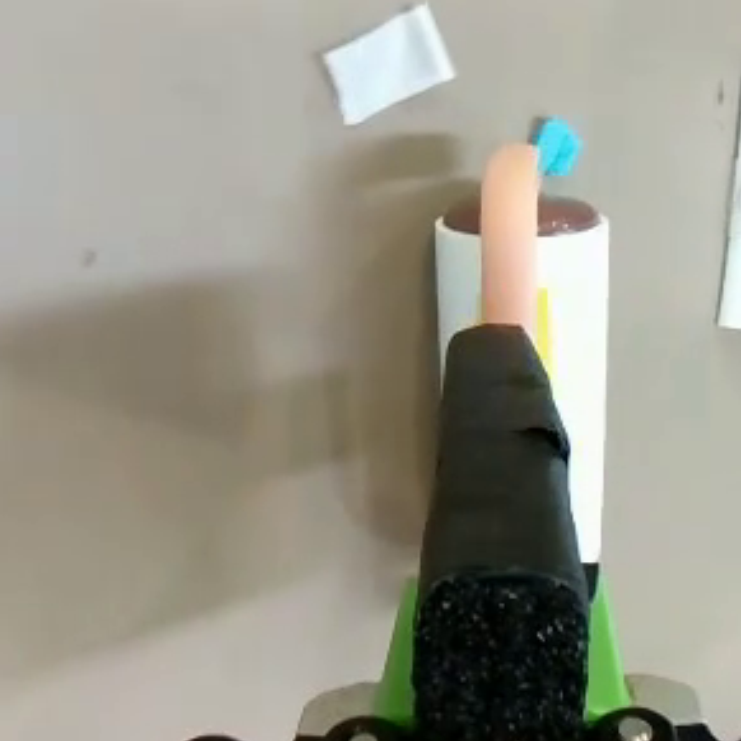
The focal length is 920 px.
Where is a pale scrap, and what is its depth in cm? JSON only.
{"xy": [388, 64], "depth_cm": 22.8}
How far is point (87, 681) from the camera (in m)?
0.204
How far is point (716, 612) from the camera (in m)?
0.425
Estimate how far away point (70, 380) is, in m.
0.188
